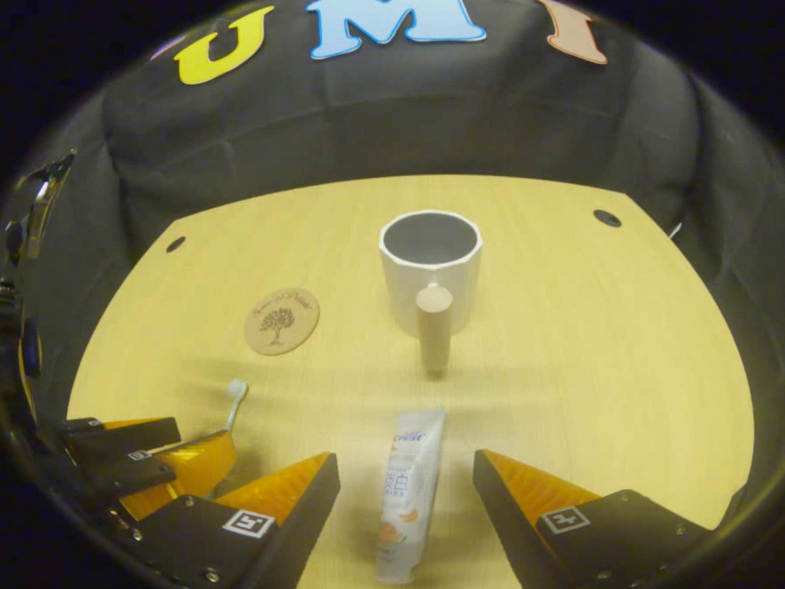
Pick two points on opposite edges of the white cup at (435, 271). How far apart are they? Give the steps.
True size ≈ 6.9 cm
Endpoints: (385, 275), (478, 268)
Size in pixels = √((478 - 385)² + (275 - 268)²) = 93 px
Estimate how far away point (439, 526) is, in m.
0.164
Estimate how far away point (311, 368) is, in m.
0.259
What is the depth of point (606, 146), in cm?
39.2
